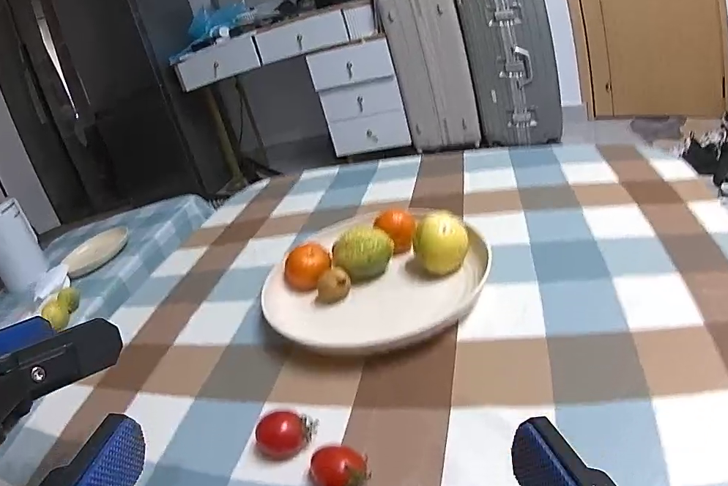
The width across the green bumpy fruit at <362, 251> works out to five centimetres.
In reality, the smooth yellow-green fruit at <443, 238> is five centimetres wide.
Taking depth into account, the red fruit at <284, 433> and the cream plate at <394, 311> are fifteen centimetres apart.
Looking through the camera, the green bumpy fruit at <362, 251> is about thirty-eight centimetres away.
